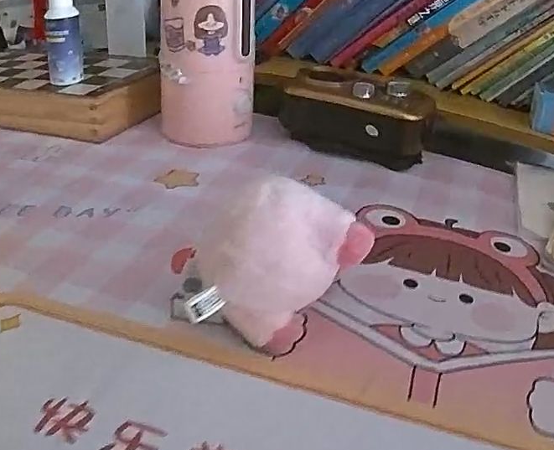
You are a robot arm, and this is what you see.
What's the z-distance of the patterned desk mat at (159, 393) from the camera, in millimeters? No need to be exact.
296 mm
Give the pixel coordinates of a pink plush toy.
(272, 263)
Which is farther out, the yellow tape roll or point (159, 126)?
I can't see the yellow tape roll here.
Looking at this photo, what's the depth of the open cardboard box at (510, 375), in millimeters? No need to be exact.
I'd need a view that shows the open cardboard box, and this one doesn't.
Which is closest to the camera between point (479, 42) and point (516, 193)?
Point (516, 193)
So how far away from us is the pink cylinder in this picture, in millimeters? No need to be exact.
528 mm
